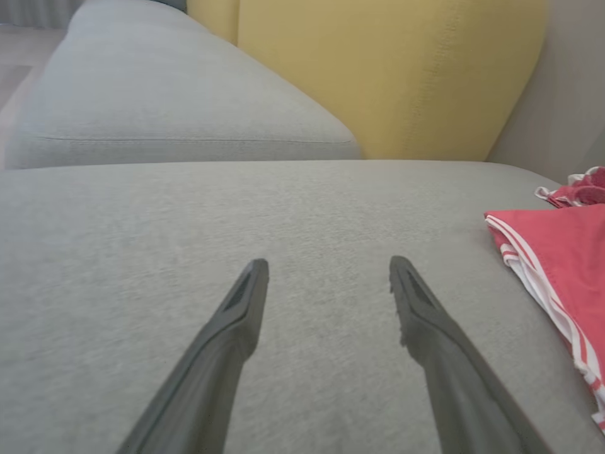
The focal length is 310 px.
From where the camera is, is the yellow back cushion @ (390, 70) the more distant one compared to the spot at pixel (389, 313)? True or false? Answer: true
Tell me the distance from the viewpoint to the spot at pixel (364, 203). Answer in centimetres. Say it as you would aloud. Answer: twenty-eight centimetres
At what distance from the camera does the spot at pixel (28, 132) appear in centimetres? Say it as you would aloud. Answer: forty centimetres
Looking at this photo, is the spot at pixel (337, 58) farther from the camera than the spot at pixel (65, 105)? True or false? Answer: true
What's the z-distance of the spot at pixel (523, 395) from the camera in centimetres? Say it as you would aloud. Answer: fifteen centimetres
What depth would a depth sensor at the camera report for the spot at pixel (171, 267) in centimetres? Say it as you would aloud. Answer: eighteen centimetres
